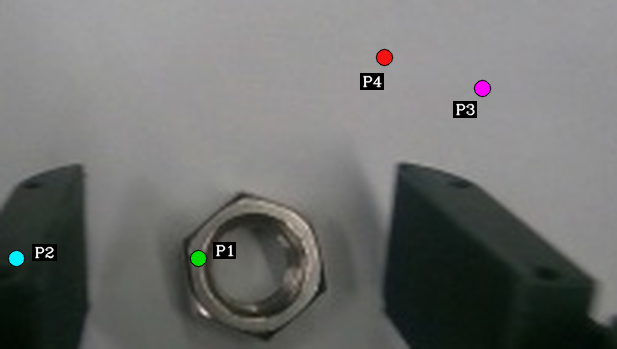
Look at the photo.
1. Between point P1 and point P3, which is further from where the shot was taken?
point P3
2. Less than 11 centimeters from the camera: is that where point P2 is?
yes
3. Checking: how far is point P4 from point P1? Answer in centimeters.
~4.9 centimeters
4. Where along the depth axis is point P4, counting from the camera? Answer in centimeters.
~12.1 centimeters
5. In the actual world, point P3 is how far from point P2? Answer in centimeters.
~8.6 centimeters
